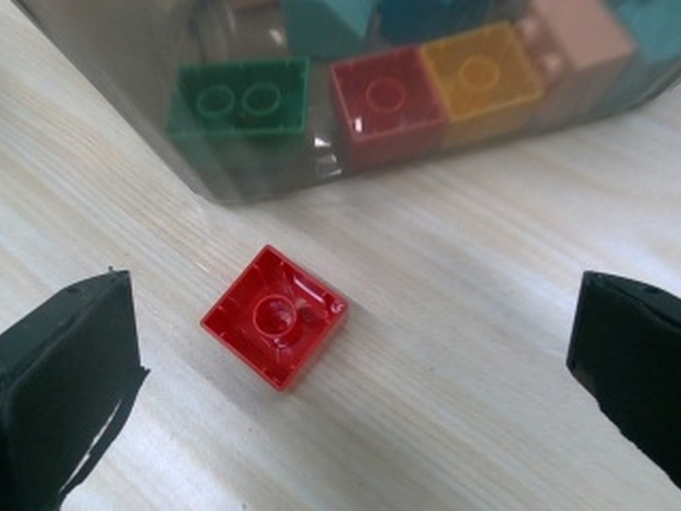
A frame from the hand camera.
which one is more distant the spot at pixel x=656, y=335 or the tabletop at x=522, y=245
The tabletop at x=522, y=245
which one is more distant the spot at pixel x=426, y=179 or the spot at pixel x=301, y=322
The spot at pixel x=426, y=179
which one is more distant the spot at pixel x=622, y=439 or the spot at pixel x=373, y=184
The spot at pixel x=373, y=184
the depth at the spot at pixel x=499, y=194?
17.2 centimeters
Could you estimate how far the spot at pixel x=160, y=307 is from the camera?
15.9 centimeters
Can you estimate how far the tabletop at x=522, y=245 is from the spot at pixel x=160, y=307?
12.8 centimeters
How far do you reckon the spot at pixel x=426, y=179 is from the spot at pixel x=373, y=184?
2.0 centimeters
